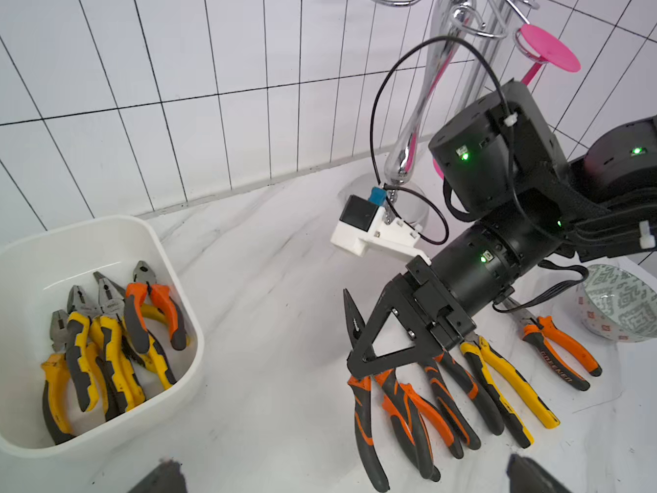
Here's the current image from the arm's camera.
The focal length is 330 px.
Approach-axis distance from fingertips to the storage box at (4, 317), please. -> 8.9 inches.
how much left or right till im lined up with the storage box -> Around 13.4 inches left.
